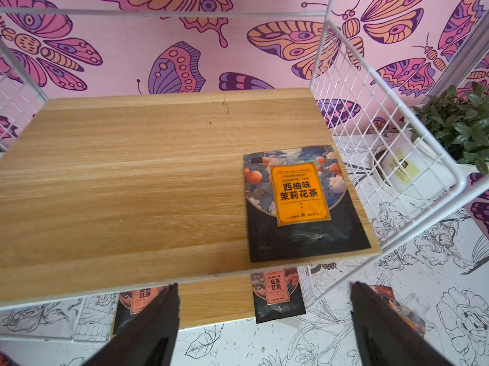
Q1. To get the orange-label tea bag @ 302,195 over to the green plant @ 473,127, would it have to go right or left in the image? Return JSON.
A1. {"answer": "right"}

Q2. Look at the green plant @ 473,127. Is the orange-label tea bag @ 302,195 closer to the camera than that, or farther? Return JSON.
A2. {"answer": "closer"}

Q3. In the image, is the orange-label tea bag @ 302,195 up or down from the green plant @ 473,127? Return JSON.
A3. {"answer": "down"}

